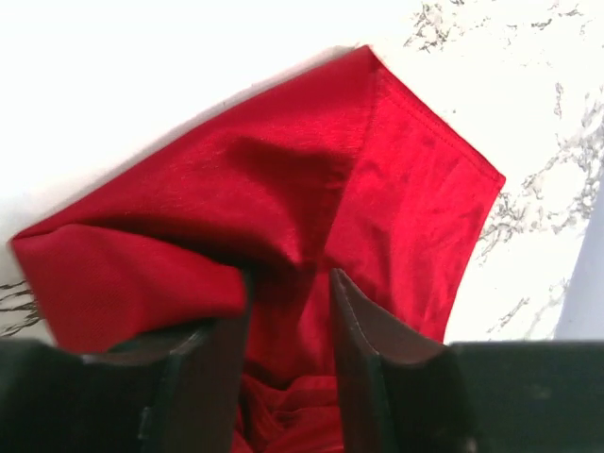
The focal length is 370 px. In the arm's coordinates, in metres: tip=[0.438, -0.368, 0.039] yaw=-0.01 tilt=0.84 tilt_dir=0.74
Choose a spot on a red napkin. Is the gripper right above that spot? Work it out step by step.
Red napkin: at (332, 170)
Going straight down, the gripper lands at: (273, 268)
Error right in the picture ≈ 0.028 m
Error up in the picture ≈ 0.039 m
Picture right, in the arm's axes = (cos(yaw), sin(yaw)) = (cos(-0.01), sin(-0.01)) = (1.000, -0.010)
Picture up, in the arm's axes = (-sin(yaw), cos(yaw)) = (0.010, 1.000)
Move = error right × picture right + error up × picture up = 0.028 × (1.000, -0.010) + 0.039 × (0.010, 1.000) = (0.028, 0.039) m
Goal = tip + move = (0.438, -0.368) + (0.028, 0.039) = (0.466, -0.329) m
Length of the move = √(0.028² + 0.039²) = 0.048 m
Lined up (within 0.02 m)? 0.048 ≥ 0.02, so no
